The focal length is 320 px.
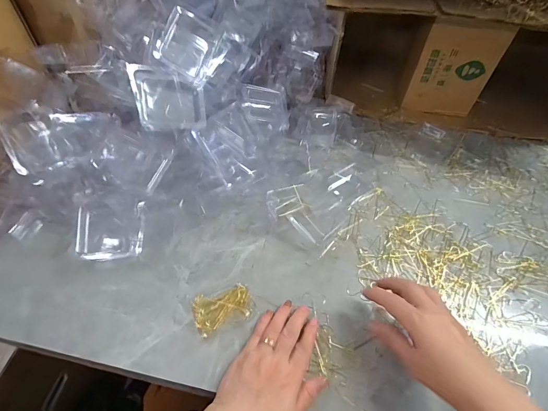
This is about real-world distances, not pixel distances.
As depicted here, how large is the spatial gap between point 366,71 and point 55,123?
2.423 feet

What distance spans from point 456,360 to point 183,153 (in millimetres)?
434

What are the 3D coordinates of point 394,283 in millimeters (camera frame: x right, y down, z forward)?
(140, 91, 371)

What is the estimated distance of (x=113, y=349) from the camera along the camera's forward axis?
36.7cm

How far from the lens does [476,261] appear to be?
18.79 inches

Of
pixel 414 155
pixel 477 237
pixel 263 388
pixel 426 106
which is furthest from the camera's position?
pixel 426 106

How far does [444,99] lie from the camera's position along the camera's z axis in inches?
27.52

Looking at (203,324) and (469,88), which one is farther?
(469,88)

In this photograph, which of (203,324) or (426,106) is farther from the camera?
(426,106)

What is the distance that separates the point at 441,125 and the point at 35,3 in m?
0.807

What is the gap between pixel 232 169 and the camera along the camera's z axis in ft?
1.726

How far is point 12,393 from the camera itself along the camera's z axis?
0.669m

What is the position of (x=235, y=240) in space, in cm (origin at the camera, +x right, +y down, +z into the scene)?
(-5.8, 5.3, 47.4)

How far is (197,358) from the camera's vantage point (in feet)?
1.206

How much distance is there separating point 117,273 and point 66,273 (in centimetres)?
6.7

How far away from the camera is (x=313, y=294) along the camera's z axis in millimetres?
426

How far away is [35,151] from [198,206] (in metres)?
0.231

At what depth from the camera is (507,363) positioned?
38.8 cm

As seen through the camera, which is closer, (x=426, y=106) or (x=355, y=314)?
(x=355, y=314)

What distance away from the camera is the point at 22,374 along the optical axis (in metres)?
0.681

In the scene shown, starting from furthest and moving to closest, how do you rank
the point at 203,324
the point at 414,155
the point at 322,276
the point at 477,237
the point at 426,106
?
the point at 426,106
the point at 414,155
the point at 477,237
the point at 322,276
the point at 203,324

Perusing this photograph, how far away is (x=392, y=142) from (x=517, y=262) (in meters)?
0.300

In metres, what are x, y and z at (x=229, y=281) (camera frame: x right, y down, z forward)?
(-0.059, 0.103, 0.429)
